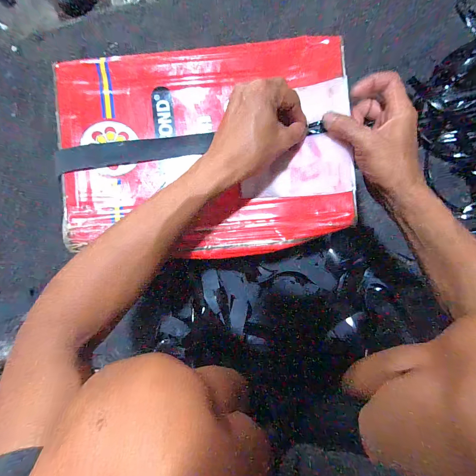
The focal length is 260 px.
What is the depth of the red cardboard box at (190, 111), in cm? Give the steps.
Endpoints: (57, 158), (353, 158)
True size ≈ 36.8 cm
Size in pixels = 353 − 57 = 296 px
Depth = focal length × true size / size in pixels = 260 × 36.8 / 296 = 32.3 cm
